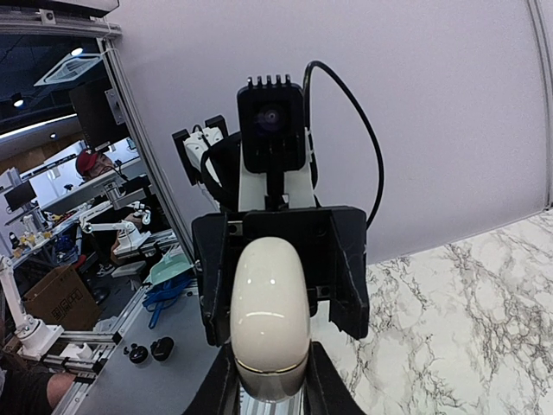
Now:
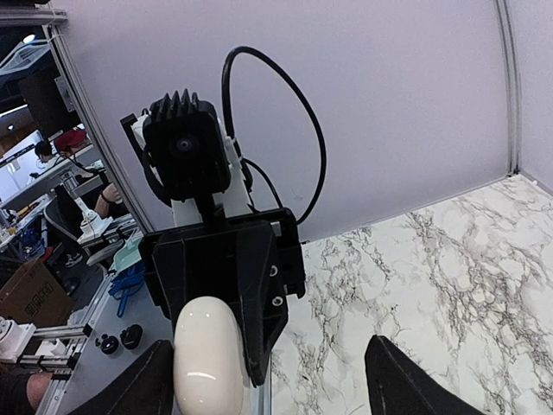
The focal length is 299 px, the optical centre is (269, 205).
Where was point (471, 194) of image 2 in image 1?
[509, 228]
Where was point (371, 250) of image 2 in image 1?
[409, 279]
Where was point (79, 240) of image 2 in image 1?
[115, 251]
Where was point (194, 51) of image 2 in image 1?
[246, 74]
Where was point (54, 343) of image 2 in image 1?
[81, 347]
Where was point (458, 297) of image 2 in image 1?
[493, 329]
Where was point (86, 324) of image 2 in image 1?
[116, 332]
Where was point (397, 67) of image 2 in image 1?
[440, 98]
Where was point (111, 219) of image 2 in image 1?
[148, 233]
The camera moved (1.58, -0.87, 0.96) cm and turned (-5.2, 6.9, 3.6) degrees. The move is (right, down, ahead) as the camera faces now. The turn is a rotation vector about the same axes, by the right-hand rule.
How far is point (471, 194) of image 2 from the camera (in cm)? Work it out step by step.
Same point in image 1: (509, 228)
Lens distortion: too large to triangulate
Depth by eye ≈ 61.4 cm
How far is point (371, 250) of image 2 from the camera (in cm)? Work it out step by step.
Same point in image 1: (409, 279)
Lens distortion: too large to triangulate
Depth by eye ≈ 59.5 cm
